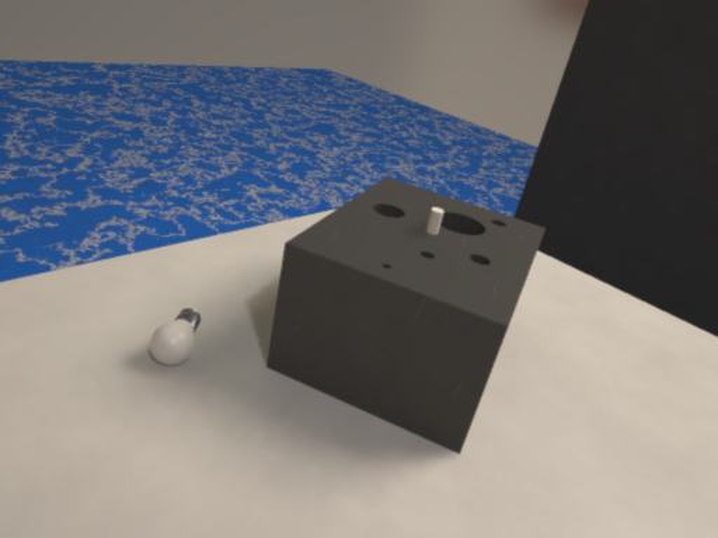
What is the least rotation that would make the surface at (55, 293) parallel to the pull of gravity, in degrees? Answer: Approximately 90 deg.
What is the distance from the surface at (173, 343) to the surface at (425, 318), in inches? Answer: Approximately 5 in.
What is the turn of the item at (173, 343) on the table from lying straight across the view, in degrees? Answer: Approximately 84 deg.
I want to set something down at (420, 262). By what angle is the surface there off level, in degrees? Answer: Approximately 4 deg.
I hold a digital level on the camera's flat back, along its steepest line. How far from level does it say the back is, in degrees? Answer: Approximately 63 deg.
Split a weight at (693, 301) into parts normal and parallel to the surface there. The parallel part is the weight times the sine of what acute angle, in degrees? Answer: Approximately 90 deg.
